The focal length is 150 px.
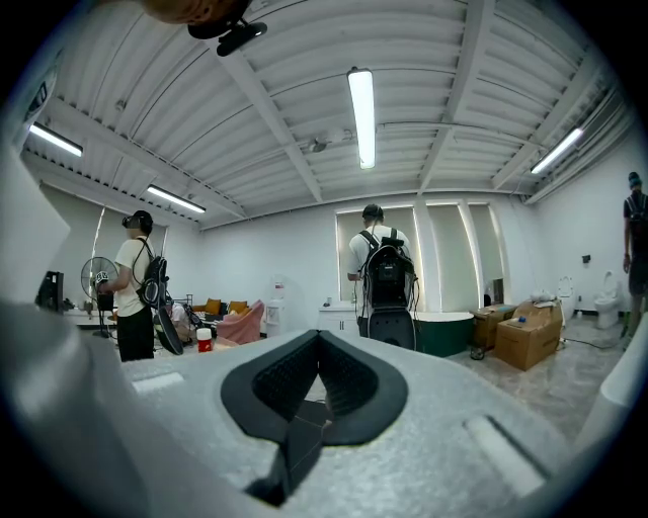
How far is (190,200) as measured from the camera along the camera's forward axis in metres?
2.702

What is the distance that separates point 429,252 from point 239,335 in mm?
3455

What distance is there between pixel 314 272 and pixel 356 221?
1.344m

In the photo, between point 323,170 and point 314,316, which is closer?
point 323,170

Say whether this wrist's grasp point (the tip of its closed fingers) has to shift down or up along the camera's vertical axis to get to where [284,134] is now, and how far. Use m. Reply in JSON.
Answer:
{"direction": "up", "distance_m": 1.397}

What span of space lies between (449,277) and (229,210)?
4.598 m

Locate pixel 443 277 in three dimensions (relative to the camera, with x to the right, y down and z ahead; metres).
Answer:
(2.266, 0.399, 2.359)

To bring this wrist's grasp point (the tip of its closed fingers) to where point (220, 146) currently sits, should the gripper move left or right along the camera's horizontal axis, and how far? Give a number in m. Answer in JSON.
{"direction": "left", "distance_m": 1.341}

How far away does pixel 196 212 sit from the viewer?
10.845ft

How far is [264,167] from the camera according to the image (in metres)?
2.140

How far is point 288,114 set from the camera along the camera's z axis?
1.317 metres

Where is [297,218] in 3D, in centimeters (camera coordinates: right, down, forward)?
(-50.7, -82.3, 323.4)

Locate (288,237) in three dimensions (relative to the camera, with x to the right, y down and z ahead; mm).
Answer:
(-692, -400, 3198)

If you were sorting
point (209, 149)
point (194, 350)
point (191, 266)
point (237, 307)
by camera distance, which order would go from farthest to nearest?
point (191, 266) → point (237, 307) → point (194, 350) → point (209, 149)

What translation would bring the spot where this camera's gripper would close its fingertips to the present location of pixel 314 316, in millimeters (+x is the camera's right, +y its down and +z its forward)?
(-110, 1073, 2645)

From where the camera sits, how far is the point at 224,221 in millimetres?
3574

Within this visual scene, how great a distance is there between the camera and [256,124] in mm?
1386

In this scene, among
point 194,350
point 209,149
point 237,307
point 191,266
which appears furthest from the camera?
point 191,266

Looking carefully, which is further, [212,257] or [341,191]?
[212,257]

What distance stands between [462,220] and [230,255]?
17.317 feet

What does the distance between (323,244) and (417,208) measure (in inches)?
79.38

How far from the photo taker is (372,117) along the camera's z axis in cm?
108.1

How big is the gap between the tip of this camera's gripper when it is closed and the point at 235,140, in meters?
2.375

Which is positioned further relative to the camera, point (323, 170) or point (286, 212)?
point (286, 212)

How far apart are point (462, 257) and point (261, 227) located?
14.052 ft

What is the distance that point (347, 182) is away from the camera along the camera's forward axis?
2.661 meters

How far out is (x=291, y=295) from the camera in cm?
293.2
